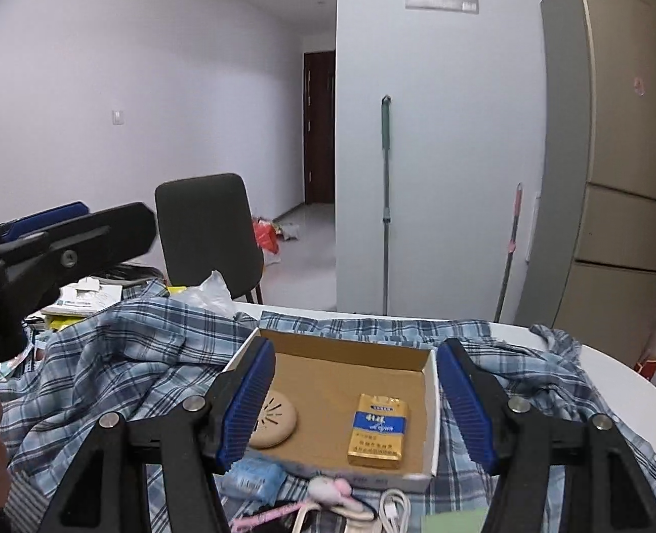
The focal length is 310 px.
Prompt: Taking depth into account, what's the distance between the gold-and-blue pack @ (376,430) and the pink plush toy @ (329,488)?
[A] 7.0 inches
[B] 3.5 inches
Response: B

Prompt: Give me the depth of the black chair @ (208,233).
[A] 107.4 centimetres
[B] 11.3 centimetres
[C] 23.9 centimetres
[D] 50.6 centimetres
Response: A

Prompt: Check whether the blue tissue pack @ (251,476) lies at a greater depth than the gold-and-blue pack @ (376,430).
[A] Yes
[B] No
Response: B

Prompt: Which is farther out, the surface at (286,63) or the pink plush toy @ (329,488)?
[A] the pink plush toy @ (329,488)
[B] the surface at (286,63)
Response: B

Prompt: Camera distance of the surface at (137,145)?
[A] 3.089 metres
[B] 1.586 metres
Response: B

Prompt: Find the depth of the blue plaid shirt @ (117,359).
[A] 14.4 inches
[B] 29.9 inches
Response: A

